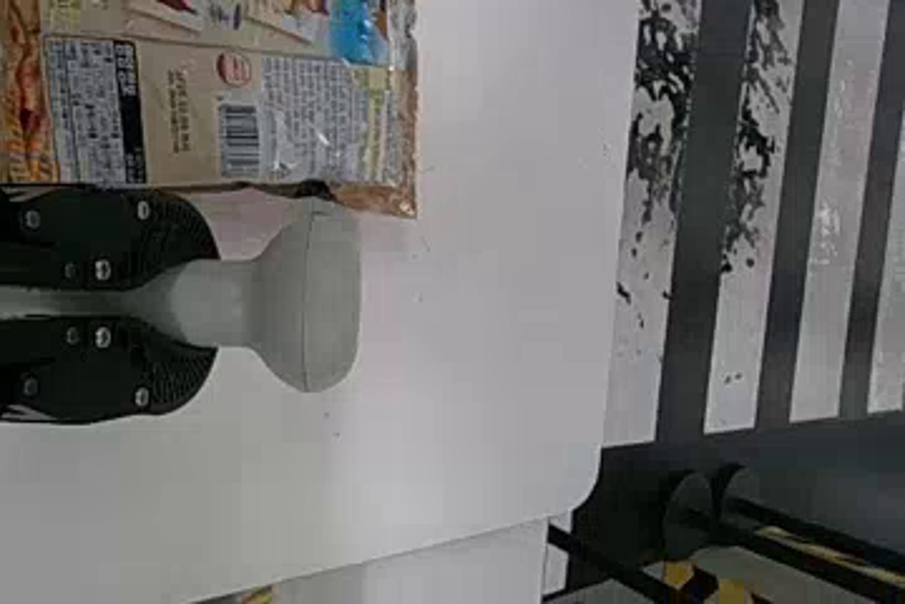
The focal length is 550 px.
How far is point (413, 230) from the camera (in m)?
0.371
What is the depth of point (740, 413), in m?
2.182
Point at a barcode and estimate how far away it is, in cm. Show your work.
Pixel: (240, 134)
Opposite edges: (240, 106), (240, 177)
Span in pixels = 177 − 106 = 71 px
Physical span ≈ 3.2 cm
Distance = focal length × physical span / span in pixels = 550 × 3.2 / 71 = 24.8 cm
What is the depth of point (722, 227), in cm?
200.8
